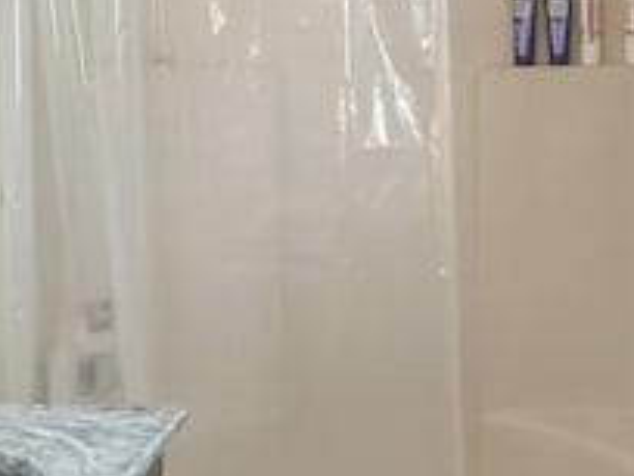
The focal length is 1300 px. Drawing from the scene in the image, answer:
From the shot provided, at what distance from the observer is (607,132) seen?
3.14m

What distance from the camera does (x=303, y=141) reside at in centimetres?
269

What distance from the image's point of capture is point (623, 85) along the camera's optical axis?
312 cm

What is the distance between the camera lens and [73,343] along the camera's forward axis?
2.69m

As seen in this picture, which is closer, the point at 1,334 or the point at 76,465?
the point at 76,465

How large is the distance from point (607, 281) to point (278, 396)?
918 mm

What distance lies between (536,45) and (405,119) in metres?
0.68

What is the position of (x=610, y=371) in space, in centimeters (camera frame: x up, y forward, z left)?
(-33, 320, -73)

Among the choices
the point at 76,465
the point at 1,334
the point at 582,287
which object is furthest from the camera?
the point at 582,287

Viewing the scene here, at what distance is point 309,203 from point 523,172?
28.4 inches

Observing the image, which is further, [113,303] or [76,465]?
[113,303]

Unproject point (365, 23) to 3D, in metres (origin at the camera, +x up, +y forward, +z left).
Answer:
(0.43, 2.62, -0.10)

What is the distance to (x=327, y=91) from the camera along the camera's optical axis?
2.65 meters

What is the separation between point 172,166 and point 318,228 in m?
0.33

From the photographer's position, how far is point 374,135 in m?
2.65

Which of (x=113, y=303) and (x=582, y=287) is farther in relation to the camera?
(x=582, y=287)

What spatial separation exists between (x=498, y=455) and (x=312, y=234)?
803mm

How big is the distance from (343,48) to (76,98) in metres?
0.55

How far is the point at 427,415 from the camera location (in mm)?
2733

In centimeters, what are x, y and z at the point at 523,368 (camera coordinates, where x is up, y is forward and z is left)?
(-33, 322, -52)

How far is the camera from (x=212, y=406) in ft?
9.14

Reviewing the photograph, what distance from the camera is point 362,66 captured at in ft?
8.62

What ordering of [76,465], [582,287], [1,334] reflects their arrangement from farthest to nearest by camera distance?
1. [582,287]
2. [1,334]
3. [76,465]
